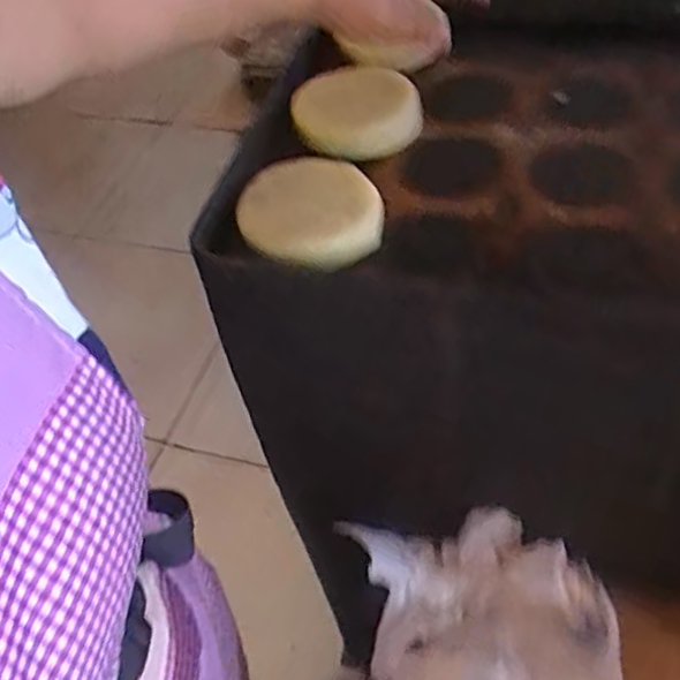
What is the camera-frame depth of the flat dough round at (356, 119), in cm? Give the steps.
Edges: (290, 113), (422, 113)
Physical size parallel to the image plane ≈ 10.3 cm
Apparent size = 422 − 290 = 132 px
Focal length ≈ 710 px
Distance from the camera = focal length × physical size / apparent size = 710 × 10.3 / 132 = 55.4 cm
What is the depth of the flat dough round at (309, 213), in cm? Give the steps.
Edges: (235, 213), (384, 213)
Physical size parallel to the image plane ≈ 10.1 cm
Apparent size = 384 − 235 = 149 px
Distance from the camera = focal length × physical size / apparent size = 710 × 10.1 / 149 = 48.1 cm
